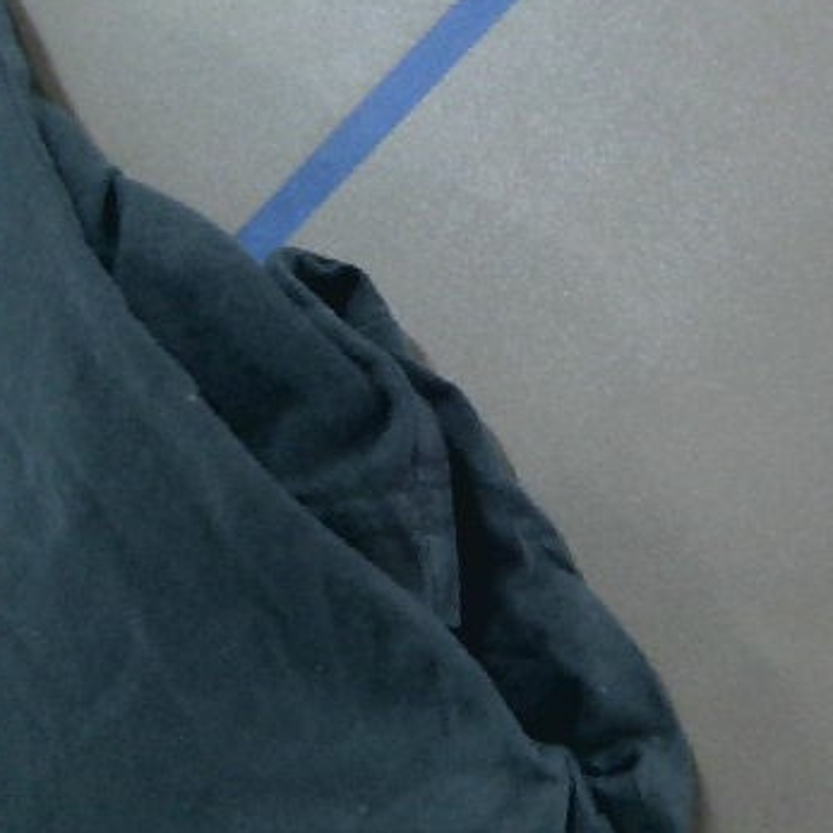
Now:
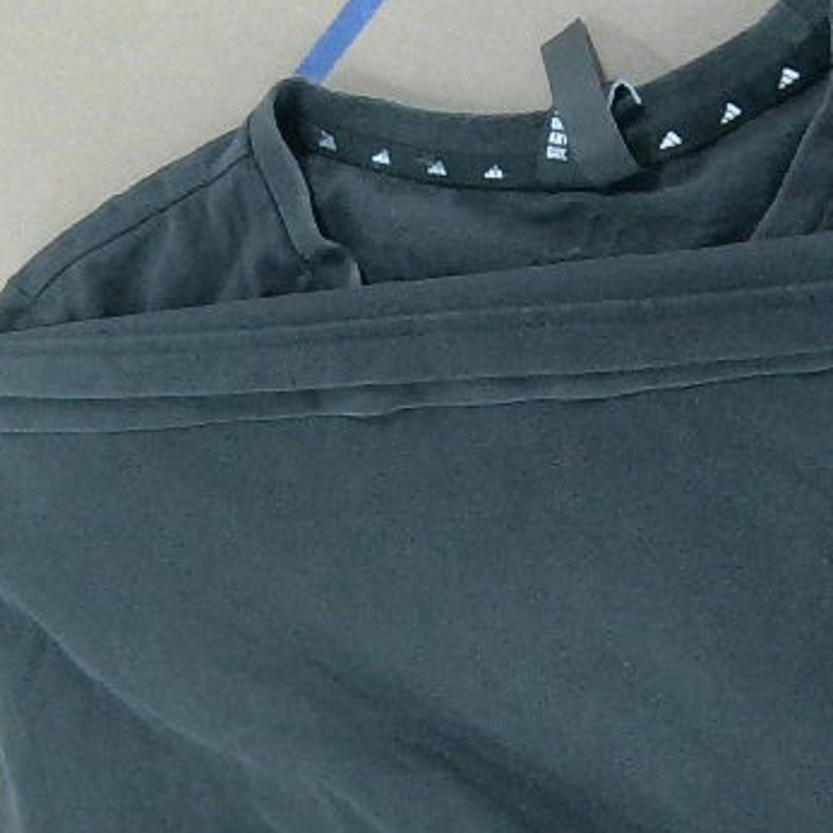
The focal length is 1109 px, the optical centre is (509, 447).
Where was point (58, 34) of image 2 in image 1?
out of view
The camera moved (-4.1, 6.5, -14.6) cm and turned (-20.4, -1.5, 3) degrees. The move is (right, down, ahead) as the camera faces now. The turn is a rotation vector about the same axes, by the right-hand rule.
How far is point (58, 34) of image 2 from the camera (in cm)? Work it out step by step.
In image 1: out of view, so can't triangulate
Estimated depth ~ 40.6 cm
